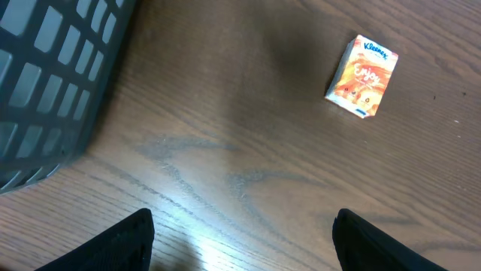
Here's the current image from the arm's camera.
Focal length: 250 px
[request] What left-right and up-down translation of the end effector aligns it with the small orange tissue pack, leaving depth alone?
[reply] right: 11.8 centimeters / up: 0.8 centimeters
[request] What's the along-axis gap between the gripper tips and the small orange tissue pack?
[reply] 17.4 centimeters
